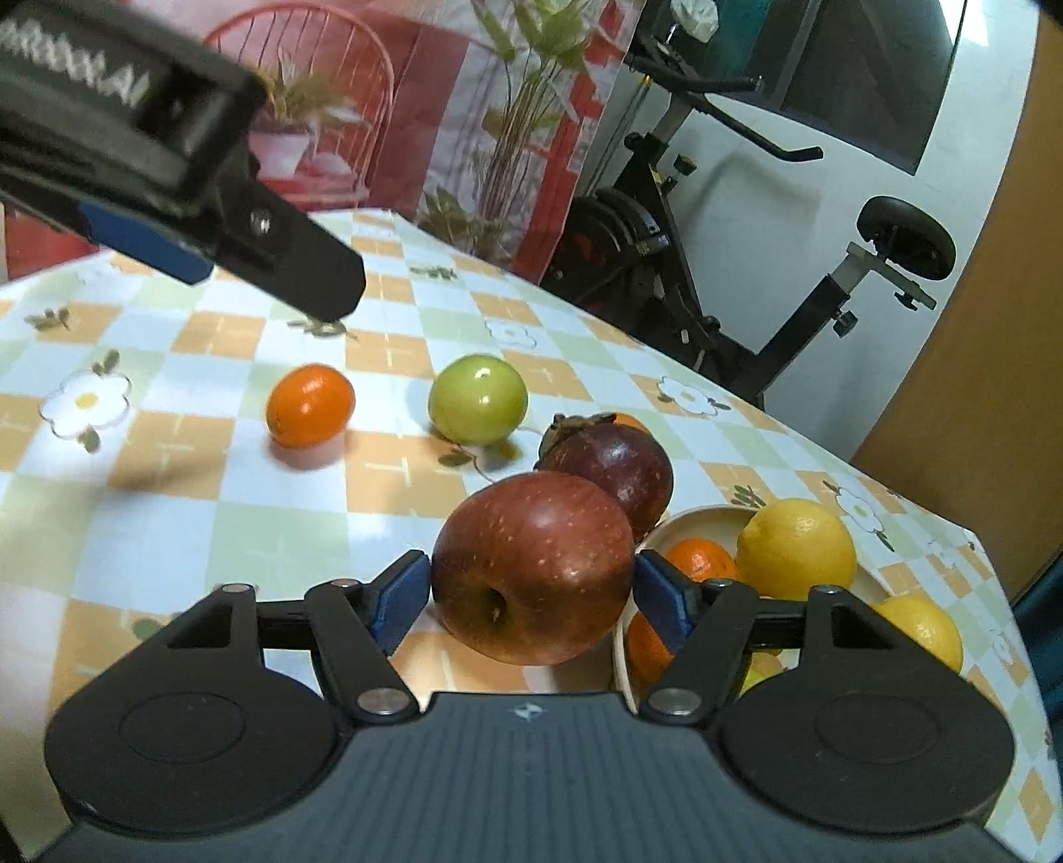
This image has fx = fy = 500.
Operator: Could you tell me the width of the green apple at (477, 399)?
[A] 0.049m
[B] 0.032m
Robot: A
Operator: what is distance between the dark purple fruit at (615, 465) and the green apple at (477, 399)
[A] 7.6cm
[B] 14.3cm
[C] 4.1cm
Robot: A
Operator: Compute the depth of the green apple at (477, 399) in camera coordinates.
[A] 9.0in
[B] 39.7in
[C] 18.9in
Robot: A
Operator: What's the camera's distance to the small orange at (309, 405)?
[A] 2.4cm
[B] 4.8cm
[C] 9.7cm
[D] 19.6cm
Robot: D
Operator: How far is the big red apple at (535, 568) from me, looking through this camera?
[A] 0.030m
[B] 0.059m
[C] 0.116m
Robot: C
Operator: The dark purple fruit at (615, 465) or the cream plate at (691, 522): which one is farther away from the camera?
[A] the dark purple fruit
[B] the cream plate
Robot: B
